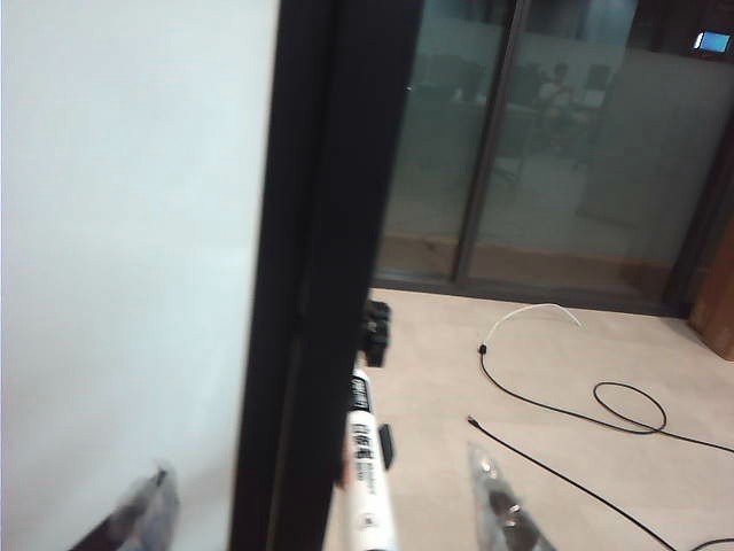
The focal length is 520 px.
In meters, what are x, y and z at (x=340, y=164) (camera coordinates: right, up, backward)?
(-0.009, 0.031, -0.146)

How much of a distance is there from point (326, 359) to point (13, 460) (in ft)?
0.404

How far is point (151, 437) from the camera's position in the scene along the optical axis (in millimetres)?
191

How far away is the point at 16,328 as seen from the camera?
170 mm

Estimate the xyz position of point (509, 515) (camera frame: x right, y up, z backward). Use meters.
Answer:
(0.022, -0.038, -0.083)

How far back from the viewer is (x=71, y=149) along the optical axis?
0.495 feet

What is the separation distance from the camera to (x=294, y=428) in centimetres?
17.9

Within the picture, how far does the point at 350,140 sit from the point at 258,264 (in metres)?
0.051

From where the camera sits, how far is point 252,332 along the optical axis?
17.6 centimetres

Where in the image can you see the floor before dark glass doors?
(533, 356)

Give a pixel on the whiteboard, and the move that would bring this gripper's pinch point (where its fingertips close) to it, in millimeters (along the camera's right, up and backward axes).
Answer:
(126, 230), offset (-67, 51, -66)

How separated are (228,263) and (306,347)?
3.7 centimetres

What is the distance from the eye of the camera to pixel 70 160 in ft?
0.498

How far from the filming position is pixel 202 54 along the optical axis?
145mm

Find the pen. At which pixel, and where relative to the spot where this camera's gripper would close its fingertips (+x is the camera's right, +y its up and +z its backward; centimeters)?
[367,470], offset (0.7, -3.2, -8.9)

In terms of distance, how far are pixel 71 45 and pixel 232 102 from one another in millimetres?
44

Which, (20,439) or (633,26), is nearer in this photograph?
(20,439)

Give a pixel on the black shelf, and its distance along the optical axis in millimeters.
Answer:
[327,344], 168 millimeters

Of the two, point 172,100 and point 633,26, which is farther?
point 633,26

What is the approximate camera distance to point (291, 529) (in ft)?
0.649

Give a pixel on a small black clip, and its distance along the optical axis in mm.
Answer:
[376, 330], 180 mm

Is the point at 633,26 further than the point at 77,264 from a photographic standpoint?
Yes
